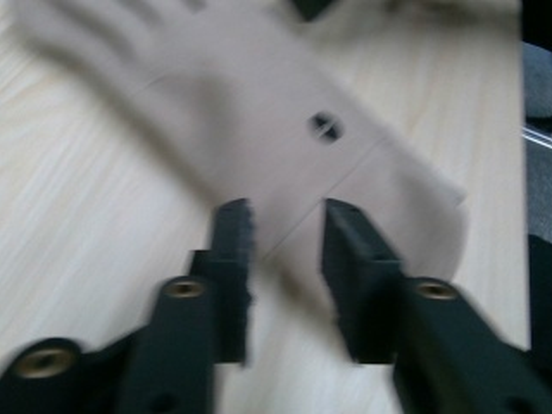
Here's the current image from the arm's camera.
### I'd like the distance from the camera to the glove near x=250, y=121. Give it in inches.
about 6.6 in

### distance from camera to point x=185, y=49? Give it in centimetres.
about 17.8 cm

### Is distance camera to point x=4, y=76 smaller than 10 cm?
no

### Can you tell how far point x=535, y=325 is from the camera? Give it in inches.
about 12.3 in

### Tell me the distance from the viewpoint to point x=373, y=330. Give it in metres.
about 0.080 m

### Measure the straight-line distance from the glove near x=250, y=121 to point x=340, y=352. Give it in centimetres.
about 10.4 cm

